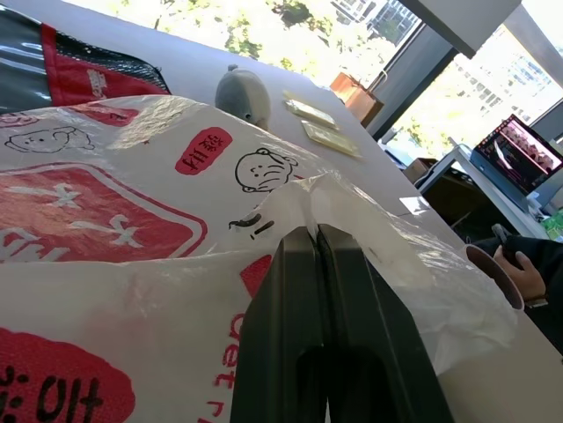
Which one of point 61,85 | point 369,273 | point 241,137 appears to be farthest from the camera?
point 61,85

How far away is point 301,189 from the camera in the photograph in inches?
4.74

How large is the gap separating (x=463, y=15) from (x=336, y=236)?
4.064 ft

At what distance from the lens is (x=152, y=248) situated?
0.125m

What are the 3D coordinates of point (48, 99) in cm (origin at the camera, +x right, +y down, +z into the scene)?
(-19.4, -9.6, 28.8)

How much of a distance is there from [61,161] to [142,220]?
0.165ft

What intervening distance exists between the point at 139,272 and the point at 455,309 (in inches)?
3.79

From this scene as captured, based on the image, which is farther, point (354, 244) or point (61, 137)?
point (61, 137)

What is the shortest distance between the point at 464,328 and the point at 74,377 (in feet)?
0.365

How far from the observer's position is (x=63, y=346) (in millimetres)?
86

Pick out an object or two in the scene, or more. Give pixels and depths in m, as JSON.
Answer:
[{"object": "bag", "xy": [133, 221], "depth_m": 0.139}]

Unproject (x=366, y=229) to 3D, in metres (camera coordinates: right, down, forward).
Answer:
(0.029, 0.005, 0.119)

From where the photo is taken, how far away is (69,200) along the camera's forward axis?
0.134m

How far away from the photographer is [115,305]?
9.4cm

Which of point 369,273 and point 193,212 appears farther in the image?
point 193,212

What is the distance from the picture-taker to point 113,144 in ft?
0.540

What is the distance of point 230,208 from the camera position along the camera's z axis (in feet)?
0.451

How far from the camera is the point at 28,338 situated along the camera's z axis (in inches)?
3.34
